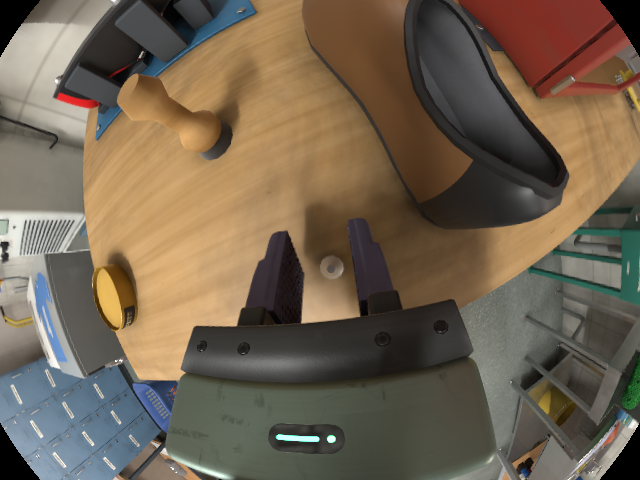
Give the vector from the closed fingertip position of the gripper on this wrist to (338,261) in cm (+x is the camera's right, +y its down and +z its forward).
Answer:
(1.1, 0.9, 2.3)

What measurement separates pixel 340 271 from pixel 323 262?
0.01 meters

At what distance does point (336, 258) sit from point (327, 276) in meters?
0.01

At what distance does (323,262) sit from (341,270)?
14 millimetres

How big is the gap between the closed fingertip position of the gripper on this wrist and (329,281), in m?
0.04

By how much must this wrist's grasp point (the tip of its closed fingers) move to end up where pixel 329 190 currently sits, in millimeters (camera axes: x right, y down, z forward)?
(5, -41, 25)

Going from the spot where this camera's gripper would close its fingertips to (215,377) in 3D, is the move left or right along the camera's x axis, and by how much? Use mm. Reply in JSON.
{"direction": "left", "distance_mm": 36}

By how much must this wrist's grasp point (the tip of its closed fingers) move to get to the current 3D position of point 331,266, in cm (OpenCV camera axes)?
(0.6, 1.2, 1.9)

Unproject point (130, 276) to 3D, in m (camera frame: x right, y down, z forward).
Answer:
(-0.220, 0.042, 0.190)

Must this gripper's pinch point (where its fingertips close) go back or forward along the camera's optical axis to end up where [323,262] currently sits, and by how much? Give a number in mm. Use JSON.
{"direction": "forward", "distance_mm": 24}

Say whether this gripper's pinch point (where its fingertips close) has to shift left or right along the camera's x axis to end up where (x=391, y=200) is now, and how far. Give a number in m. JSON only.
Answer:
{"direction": "right", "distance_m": 0.049}

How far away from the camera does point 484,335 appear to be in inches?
38.24

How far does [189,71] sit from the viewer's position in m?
0.17

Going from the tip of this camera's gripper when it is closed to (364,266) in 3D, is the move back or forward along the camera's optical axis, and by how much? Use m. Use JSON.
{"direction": "back", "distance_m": 0.043}

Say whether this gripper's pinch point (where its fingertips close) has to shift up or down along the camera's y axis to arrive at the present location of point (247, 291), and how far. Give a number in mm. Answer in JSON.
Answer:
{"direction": "down", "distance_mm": 36}

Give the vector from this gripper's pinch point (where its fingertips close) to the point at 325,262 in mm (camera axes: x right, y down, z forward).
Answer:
(2, 10, 23)

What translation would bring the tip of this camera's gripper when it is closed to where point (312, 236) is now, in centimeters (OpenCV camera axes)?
(-0.8, -0.8, 2.9)

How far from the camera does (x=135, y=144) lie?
0.18 metres

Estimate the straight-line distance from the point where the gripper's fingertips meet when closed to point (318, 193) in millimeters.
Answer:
47

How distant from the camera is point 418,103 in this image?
0.08 meters
